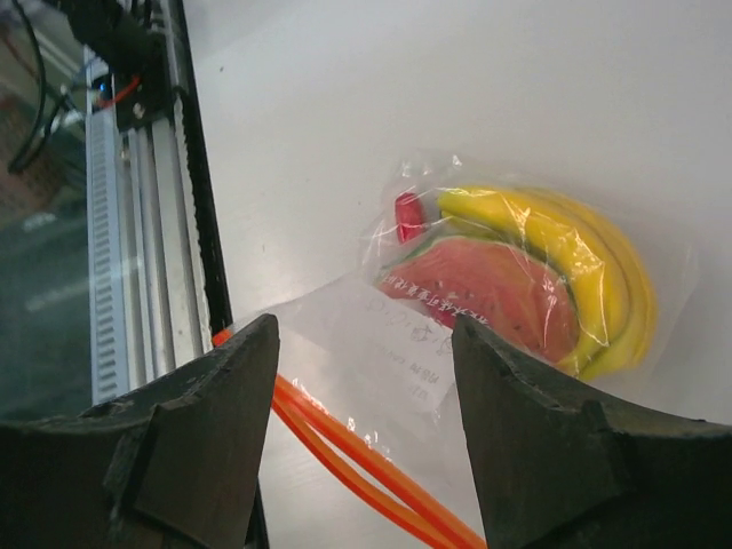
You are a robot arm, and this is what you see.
Of point (519, 323) and point (350, 140), which is a longer way from the camera?
Point (350, 140)
Depth of point (523, 214) from the viewer?
293mm
what is distance of point (629, 252) to the camera
282mm
distance camera point (380, 88)
448mm
Which is further into the scene, point (702, 153) or point (86, 90)?
Point (86, 90)
Estimate the real-world distance between point (380, 88) and point (350, 140).
64mm
